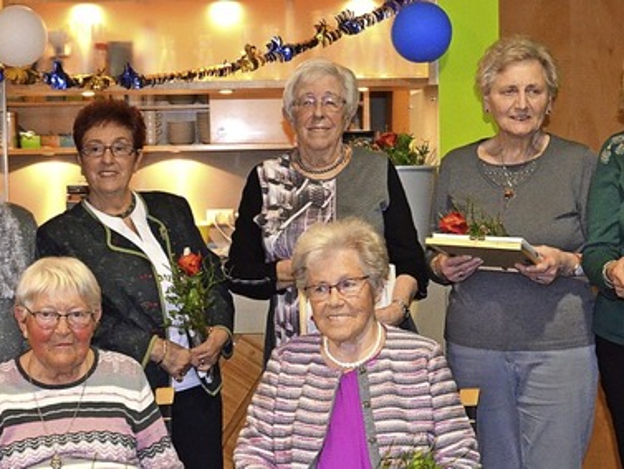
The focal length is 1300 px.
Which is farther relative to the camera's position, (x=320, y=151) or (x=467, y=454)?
(x=320, y=151)

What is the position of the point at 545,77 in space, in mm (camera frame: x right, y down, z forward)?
(646, -437, 3667)

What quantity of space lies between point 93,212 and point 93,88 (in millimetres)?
4198

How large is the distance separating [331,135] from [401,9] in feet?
7.88

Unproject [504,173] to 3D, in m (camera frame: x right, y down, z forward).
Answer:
(0.54, -0.17, 3.73)

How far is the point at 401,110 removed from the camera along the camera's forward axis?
31.8ft

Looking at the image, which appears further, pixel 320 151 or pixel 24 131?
pixel 24 131

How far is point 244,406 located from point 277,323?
4.59ft

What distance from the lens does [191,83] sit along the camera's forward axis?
28.7 feet

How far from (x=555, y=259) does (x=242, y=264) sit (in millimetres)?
907

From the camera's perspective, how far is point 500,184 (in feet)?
12.2

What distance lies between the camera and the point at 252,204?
3.89 m

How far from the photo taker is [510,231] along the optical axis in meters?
3.67

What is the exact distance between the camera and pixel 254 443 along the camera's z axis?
10.3 ft

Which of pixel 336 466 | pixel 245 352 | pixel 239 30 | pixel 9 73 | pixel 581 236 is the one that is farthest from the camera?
pixel 239 30

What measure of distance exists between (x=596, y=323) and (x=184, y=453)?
1195mm

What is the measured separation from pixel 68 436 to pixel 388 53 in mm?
6036

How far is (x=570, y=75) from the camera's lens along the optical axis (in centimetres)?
581

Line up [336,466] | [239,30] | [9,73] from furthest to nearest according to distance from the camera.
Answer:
[239,30] → [9,73] → [336,466]

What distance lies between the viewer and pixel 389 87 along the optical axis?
8.82 m

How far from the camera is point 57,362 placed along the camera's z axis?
10.2 ft

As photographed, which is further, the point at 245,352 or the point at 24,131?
the point at 24,131

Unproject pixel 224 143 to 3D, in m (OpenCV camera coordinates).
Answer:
(-0.66, -0.69, 9.81)
